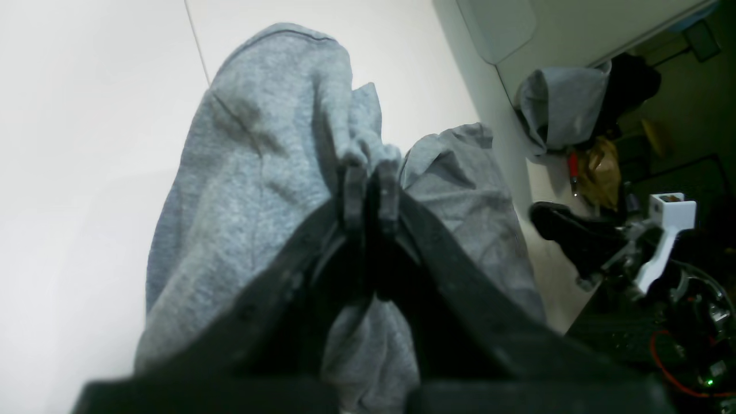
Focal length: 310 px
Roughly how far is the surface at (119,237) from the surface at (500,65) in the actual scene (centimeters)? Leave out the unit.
65.1
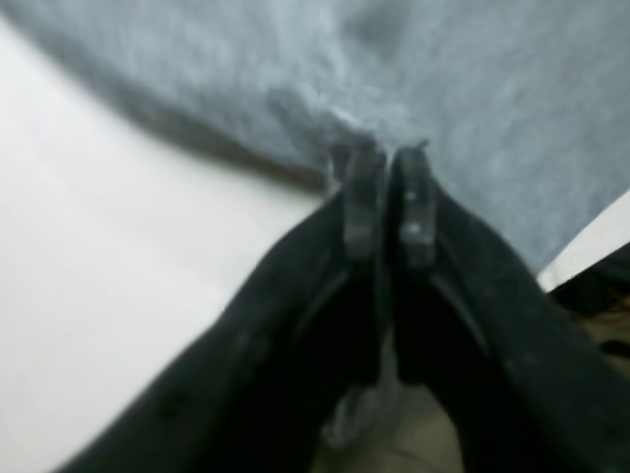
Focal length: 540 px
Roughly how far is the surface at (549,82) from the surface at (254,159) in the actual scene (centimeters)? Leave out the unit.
9.8
